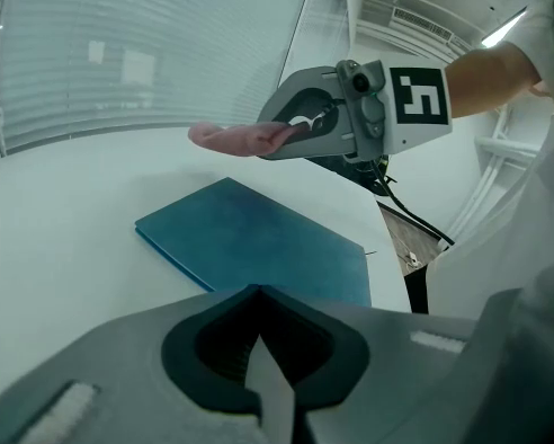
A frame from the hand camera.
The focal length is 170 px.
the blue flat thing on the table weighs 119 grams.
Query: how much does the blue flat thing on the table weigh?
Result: it weighs 119 grams.
Query: How far into the scene is the spot at <212, 255>, counting from the camera, in cm?
Result: 12.9
Query: Depth check: which is nearer the camera, the spot at <313, 215> or the spot at <300, 248>?
Result: spot at <300, 248>
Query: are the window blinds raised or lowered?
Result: lowered
Query: Give the depth of the notebook located at <255, 246> relative to the camera. (in cm)
Result: 15.6
Query: Checking: how far is the spot located at <229, 139> from my camera right now, in cm?
Result: 13.4
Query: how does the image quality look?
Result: it's a bit soft and hazy, with a wide-angle distortion and a greenish tint.
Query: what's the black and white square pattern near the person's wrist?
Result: it's a fiducial marker, like an aruco tag, stuck on the gripper device.
